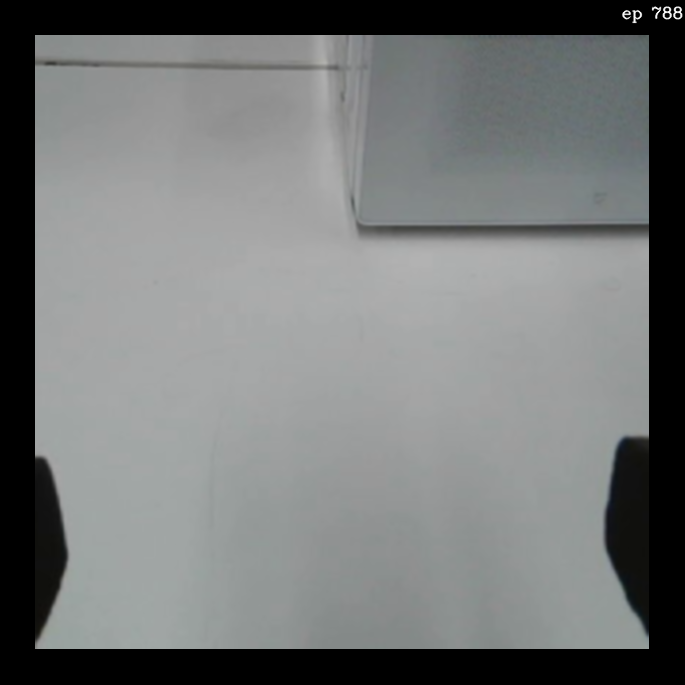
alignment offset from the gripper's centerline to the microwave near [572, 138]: right by 6.4 inches, then up by 1.4 inches
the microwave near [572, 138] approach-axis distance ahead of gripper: 15.5 inches
